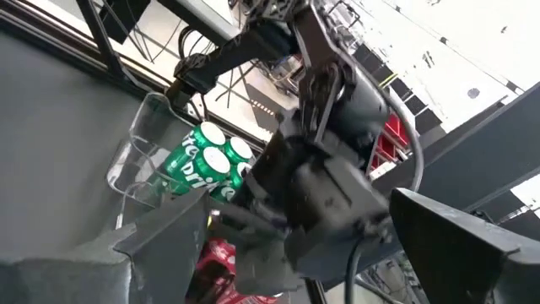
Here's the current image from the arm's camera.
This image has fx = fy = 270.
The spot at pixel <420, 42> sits 420.5 centimetres from the camera.
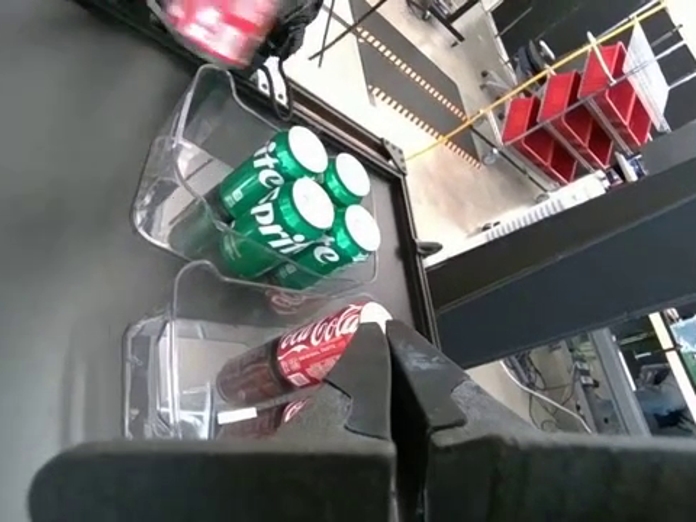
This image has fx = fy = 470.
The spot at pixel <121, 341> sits 39.5 centimetres from the camera.
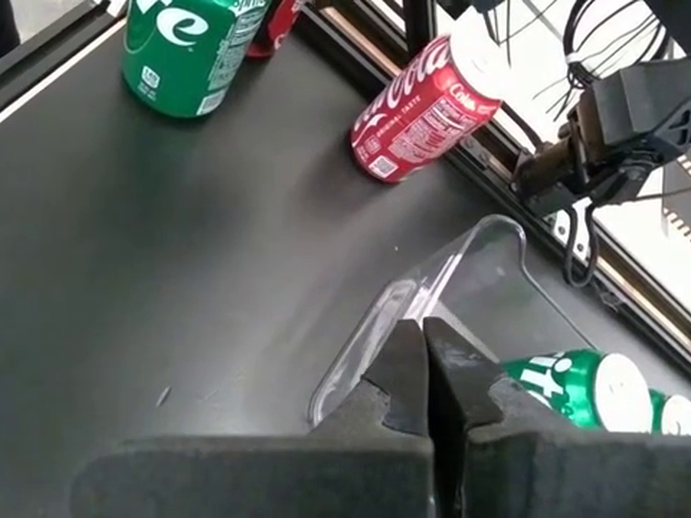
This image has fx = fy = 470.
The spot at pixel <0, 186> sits 25.8 centimetres from the camera.
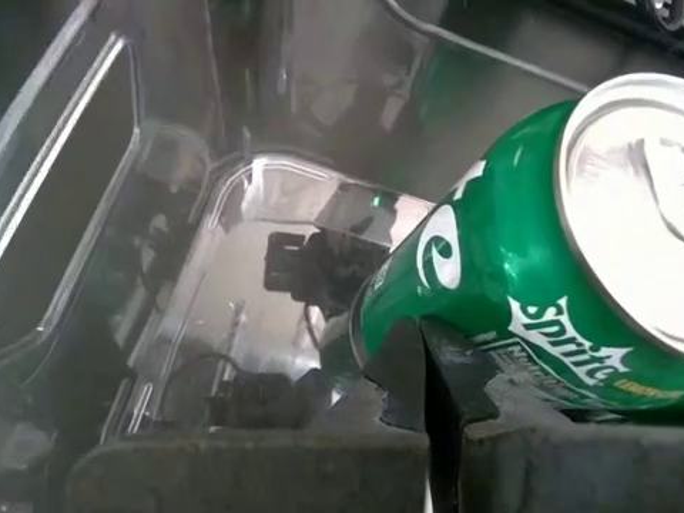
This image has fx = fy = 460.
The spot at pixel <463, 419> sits 6.3 centimetres from the camera.
